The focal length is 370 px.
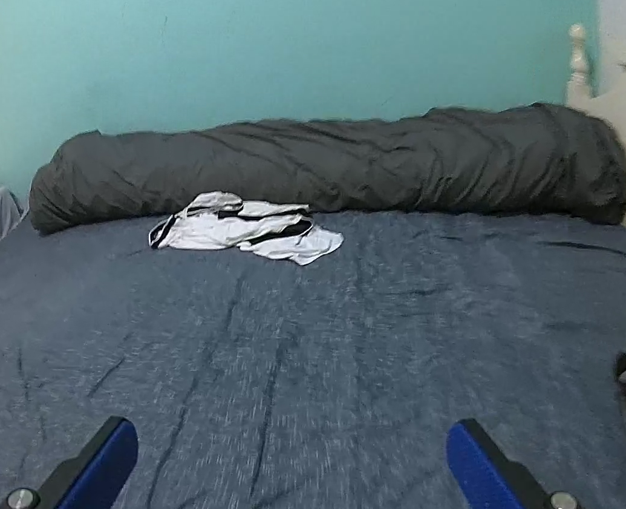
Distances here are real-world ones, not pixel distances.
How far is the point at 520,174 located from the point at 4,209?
1624 mm

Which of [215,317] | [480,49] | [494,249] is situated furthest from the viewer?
[480,49]

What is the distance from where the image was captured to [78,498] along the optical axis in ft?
0.195

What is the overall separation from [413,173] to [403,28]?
1.540 ft

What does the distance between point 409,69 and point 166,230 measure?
78.6cm

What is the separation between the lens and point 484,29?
2.774ft

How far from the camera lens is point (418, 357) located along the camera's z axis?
0.463 meters

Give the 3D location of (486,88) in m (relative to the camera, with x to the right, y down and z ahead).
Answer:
(0.499, -0.502, 0.930)

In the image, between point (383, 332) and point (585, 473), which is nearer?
point (585, 473)

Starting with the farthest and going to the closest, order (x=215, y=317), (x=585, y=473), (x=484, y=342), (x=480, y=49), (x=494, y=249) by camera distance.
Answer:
(x=480, y=49) > (x=494, y=249) > (x=215, y=317) > (x=484, y=342) > (x=585, y=473)

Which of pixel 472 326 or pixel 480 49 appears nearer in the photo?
pixel 472 326

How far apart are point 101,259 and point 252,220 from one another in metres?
0.367

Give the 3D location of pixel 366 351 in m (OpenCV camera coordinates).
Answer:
(0.072, 0.128, 0.480)

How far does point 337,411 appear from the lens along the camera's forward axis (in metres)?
0.395

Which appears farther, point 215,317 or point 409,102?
point 409,102

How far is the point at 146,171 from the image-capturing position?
2.957 ft

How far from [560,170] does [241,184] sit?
75.8cm

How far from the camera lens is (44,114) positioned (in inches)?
43.46

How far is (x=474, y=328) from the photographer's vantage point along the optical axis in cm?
49.9

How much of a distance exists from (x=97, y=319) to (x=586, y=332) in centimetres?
82.1

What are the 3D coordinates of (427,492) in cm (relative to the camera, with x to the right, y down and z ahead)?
(11.6, 22.5, 29.6)

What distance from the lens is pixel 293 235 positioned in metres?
0.789

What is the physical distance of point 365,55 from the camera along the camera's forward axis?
0.951 m
